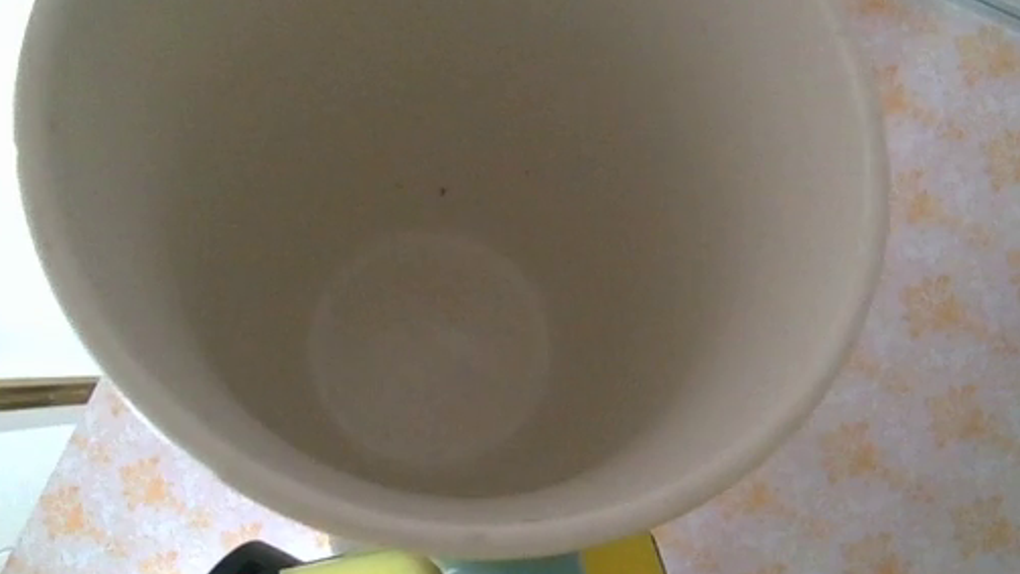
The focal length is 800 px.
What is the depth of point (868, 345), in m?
0.682
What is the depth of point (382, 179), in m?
0.138
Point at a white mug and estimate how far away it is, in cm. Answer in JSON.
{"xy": [455, 177], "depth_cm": 14.2}
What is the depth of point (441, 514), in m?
0.068
